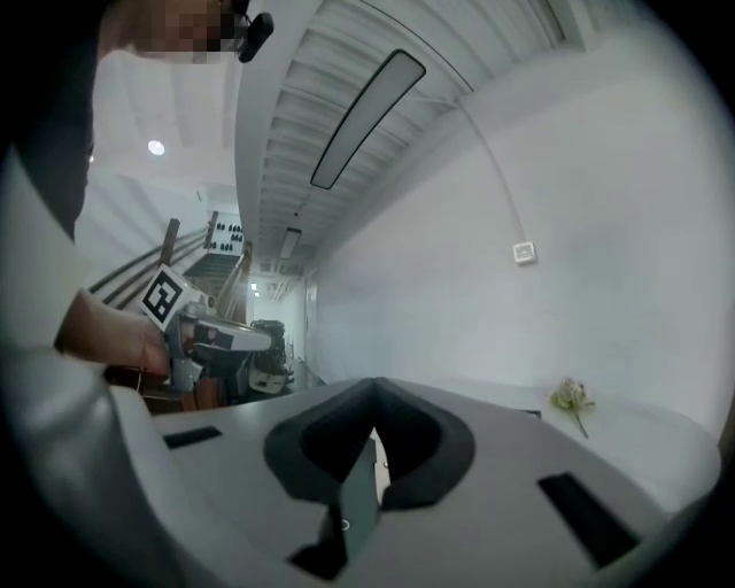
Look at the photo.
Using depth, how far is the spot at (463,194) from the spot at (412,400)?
The straight-line distance between the spot at (463,194) and the spot at (412,400) is 1.12 metres.
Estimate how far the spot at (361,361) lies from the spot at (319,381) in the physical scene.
In the real scene, the spot at (319,381) and the spot at (361,361) are separated by 1.59 metres, point to point.
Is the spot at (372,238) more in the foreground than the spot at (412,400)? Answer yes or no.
No.
